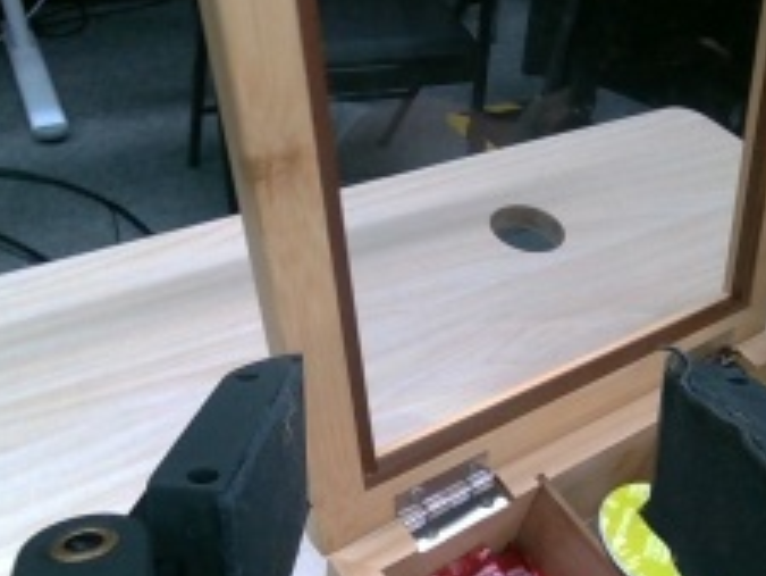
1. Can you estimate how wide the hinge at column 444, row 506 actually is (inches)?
0.7 in
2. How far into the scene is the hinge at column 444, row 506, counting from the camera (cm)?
24.7 cm
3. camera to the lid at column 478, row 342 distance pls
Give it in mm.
247 mm
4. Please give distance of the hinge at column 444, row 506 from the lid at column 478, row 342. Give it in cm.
5.6 cm
